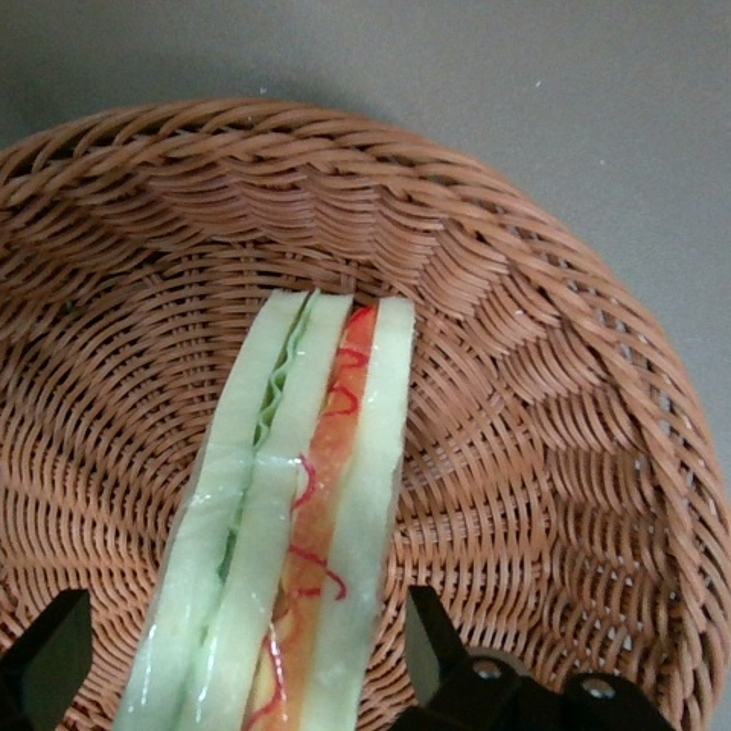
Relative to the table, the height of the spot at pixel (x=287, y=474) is 3.1 in.
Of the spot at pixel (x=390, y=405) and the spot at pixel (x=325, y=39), the spot at pixel (x=390, y=405) is higher.
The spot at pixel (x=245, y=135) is 2.2 in above the table.
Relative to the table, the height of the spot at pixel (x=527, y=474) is 0.7 in.
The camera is 8.4 in above the table.
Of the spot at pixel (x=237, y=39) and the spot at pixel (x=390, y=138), the spot at pixel (x=237, y=39) is lower.
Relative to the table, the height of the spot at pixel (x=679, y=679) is 2.3 in.
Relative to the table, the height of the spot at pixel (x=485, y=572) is 0.7 in.
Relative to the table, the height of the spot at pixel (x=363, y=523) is 3.3 in.
